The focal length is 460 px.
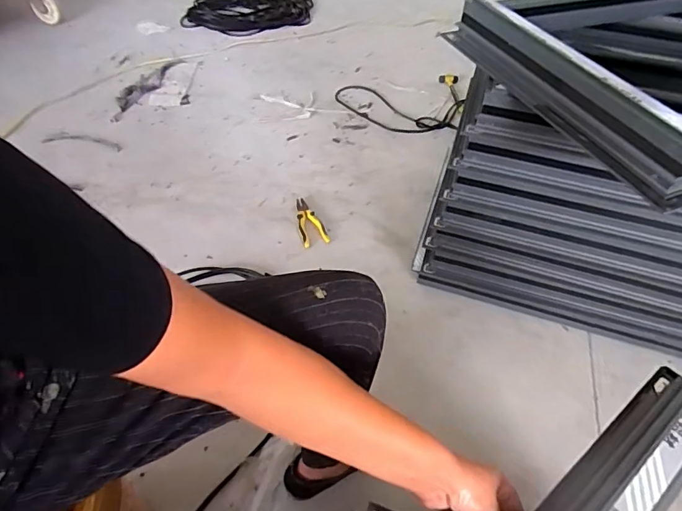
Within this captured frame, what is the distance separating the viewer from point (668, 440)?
1.513 feet

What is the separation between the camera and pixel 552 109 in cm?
72.2

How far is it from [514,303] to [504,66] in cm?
57.2

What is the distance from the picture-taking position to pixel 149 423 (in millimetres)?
450

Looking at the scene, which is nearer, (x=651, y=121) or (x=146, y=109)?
(x=651, y=121)

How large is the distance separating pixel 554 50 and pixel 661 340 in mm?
723

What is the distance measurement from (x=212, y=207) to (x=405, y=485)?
42.92 inches

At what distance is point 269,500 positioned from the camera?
826 mm

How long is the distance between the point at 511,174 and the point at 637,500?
59.4 centimetres

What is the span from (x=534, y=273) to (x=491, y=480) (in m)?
0.689

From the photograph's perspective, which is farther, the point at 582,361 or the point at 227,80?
the point at 227,80

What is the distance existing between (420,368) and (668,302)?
54.6 centimetres

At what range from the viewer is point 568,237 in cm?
94.2

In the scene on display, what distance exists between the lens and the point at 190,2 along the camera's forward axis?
6.746 ft

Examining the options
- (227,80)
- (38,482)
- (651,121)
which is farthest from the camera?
(227,80)

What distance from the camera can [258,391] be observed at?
1.229 feet

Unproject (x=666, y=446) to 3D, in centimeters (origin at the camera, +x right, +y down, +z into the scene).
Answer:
(32.7, 19.2, 45.8)

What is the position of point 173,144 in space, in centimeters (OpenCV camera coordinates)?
(-56.5, -37.6, 154.1)

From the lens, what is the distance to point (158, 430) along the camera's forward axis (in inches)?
18.01

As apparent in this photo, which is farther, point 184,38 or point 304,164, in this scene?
point 184,38

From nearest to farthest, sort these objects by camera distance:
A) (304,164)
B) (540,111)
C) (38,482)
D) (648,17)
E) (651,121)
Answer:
(38,482) → (651,121) → (540,111) → (648,17) → (304,164)

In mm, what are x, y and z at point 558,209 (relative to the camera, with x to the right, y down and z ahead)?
(429, -90, 897)

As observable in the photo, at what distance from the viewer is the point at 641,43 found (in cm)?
105.9
